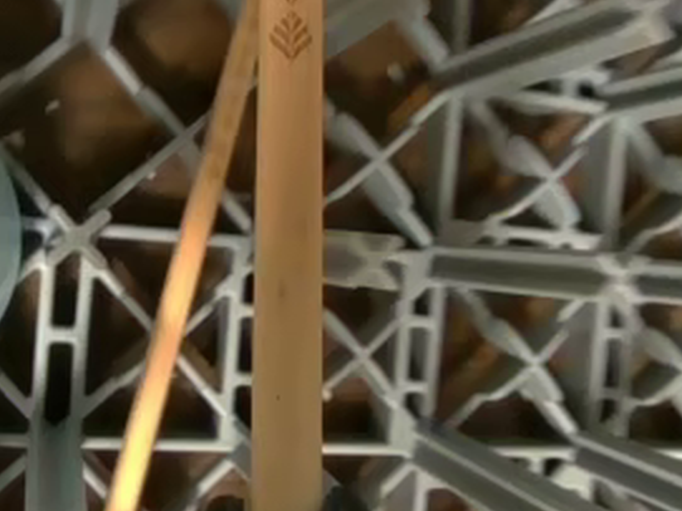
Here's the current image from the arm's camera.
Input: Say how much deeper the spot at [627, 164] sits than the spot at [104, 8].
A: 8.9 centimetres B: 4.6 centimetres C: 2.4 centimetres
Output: A: 8.9 centimetres
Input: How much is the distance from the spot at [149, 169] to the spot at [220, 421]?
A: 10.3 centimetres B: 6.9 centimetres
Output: B: 6.9 centimetres
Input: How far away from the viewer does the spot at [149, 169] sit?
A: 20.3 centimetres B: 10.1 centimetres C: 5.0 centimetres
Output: A: 20.3 centimetres
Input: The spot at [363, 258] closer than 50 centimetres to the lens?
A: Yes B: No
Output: A: Yes
